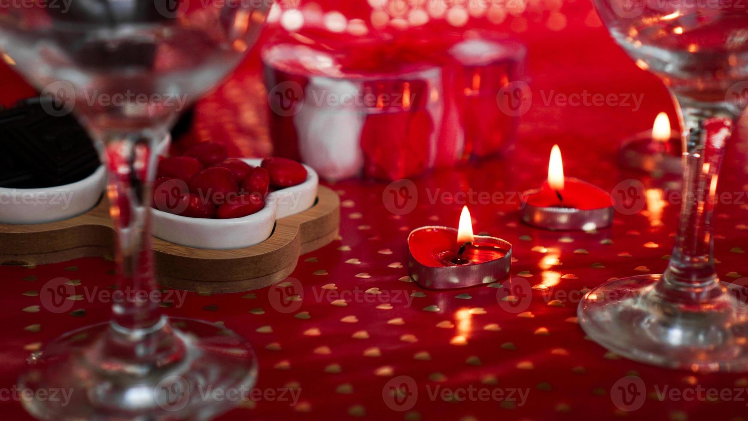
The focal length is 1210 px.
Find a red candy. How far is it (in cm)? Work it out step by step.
Position in the image: (241, 206)
Endpoints: (216, 214), (263, 199)
Size in the image = √((263 - 216)² + (214 - 199)²) = 49 px
True size ≈ 1.8 cm
Distance = focal length × true size / size in the image = 1210 × 1.8 / 49 = 44.4 cm
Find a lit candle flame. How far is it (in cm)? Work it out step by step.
Position in the image: (556, 170)
Endpoints: (555, 145), (556, 190)
Size in the image = √((556 - 555)² + (190 - 145)²) = 45 px
True size ≈ 1.9 cm
Distance = focal length × true size / size in the image = 1210 × 1.9 / 45 = 51.1 cm
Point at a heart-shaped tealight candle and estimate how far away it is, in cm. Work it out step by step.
Position in the image: (456, 256)
Endpoints: (408, 254), (511, 258)
Size in the image = √((511 - 408)² + (258 - 254)²) = 103 px
True size ≈ 3.8 cm
Distance = focal length × true size / size in the image = 1210 × 3.8 / 103 = 44.6 cm
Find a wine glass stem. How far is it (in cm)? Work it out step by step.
Position in the image: (132, 227)
Endpoints: (129, 132), (135, 330)
Size in the image = √((135 - 129)² + (330 - 132)²) = 198 px
True size ≈ 6.0 cm
Distance = focal length × true size / size in the image = 1210 × 6.0 / 198 = 36.7 cm
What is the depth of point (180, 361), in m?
0.380
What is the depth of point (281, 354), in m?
0.393
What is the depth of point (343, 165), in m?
0.540
